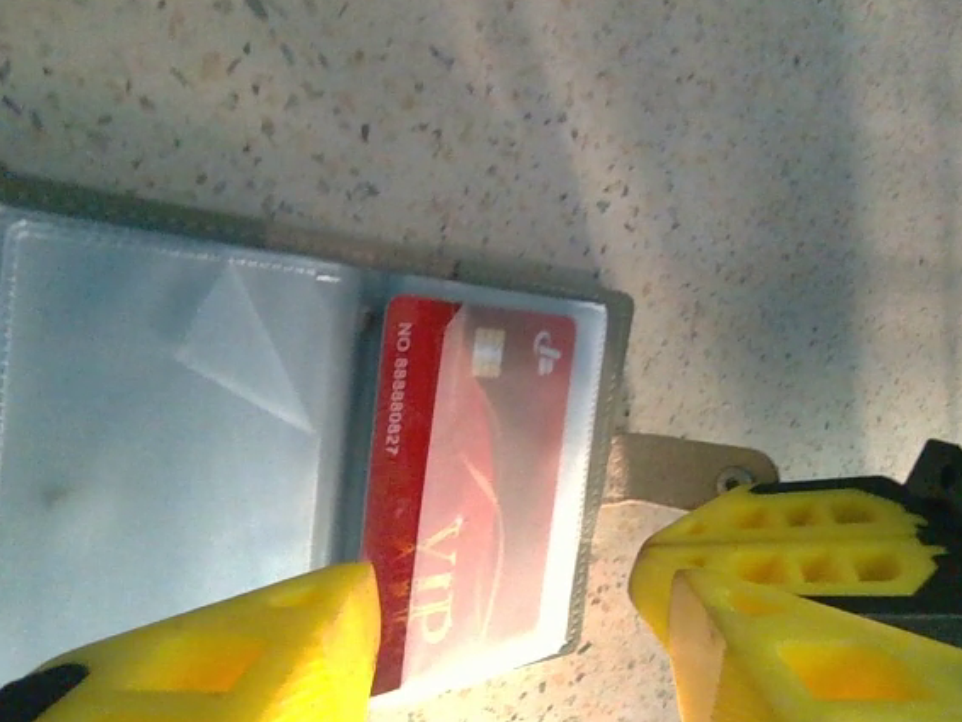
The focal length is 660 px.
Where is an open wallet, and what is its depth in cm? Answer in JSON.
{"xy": [157, 447], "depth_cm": 11.7}
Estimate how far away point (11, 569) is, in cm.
10.3
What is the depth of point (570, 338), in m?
0.168
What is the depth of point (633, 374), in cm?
19.8
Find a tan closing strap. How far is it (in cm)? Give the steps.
Position in the image: (692, 464)
Edge pixels: (609, 467), (773, 480)
Size in the image = sqrt((773 - 609)^2 + (480 - 467)^2) = 165 px
True size: about 4.6 cm
Distance from the camera = focal length * true size / size in the image = 660 * 4.6 / 165 = 18.4 cm
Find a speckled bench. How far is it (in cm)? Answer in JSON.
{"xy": [735, 158], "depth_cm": 21.7}
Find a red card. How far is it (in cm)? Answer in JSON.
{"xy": [480, 464], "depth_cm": 15.4}
